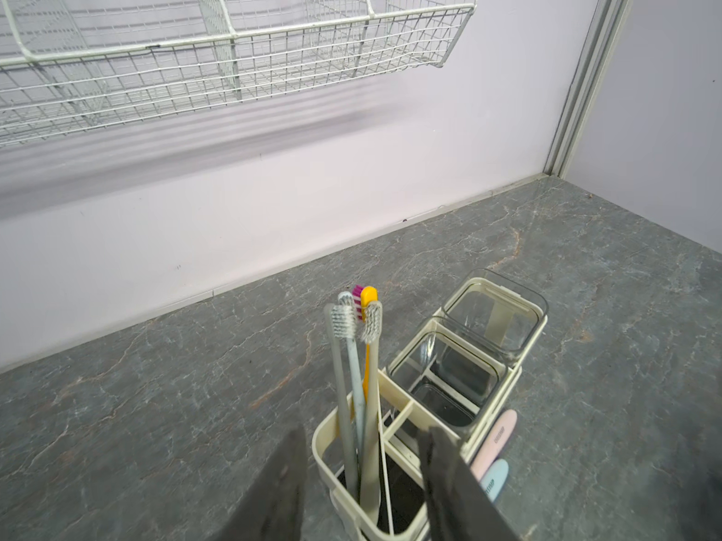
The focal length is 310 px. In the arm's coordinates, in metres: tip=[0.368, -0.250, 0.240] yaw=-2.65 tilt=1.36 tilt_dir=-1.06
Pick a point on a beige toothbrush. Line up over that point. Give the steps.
Beige toothbrush: pixel (370, 406)
Going straight down, the gripper lands: below the image
Offset right in the image ≈ 0.003 m
Offset up in the image ≈ 0.071 m
Image right, in the arm's axes = (cos(yaw), sin(yaw)) = (cos(-2.65), sin(-2.65)) = (-0.882, -0.472)
Image up, in the arm's axes = (-sin(yaw), cos(yaw)) = (0.472, -0.882)
Move = offset right * image right + offset up * image up = 0.003 * (-0.882, -0.472) + 0.071 * (0.472, -0.882) = (0.031, -0.064) m
New position = tip + move = (0.368, -0.250) + (0.031, -0.064) = (0.399, -0.314) m
Distance to move = sqrt(0.031^2 + (-0.064)^2) = 0.071 m
Already lined up (within 0.02 m)? 0.071 >= 0.02, so no
